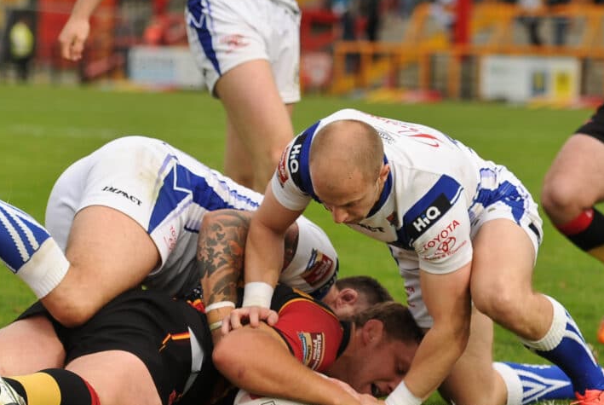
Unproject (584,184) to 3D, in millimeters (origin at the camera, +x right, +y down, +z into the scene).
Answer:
(1314, -83, 13197)

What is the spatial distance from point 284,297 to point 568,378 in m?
1.15

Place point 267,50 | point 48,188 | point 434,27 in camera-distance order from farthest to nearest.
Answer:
point 434,27 > point 48,188 > point 267,50

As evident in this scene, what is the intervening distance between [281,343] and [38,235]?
0.93m

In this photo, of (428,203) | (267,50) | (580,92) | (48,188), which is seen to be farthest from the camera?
(580,92)

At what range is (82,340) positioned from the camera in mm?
9799

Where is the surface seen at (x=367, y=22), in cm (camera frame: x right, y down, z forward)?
(144, -393, 6202)

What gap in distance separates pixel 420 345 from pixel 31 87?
177 ft

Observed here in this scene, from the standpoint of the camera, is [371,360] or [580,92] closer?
[371,360]

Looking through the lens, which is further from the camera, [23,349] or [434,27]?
[434,27]

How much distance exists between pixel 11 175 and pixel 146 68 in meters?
39.8

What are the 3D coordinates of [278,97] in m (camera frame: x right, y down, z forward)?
(-0.11, -0.49, 13.19)

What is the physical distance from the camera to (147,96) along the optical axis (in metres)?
55.1

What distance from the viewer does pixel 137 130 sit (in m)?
35.6

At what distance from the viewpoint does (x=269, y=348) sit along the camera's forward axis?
31.5ft

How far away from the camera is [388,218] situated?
937cm

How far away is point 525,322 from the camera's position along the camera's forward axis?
9.61 m

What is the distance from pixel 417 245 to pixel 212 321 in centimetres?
92

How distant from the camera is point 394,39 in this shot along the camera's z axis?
221 feet

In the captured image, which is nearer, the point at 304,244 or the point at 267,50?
the point at 304,244

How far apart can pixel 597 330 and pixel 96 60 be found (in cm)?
5821

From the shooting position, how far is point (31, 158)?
27.9 m

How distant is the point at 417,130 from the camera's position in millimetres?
9924
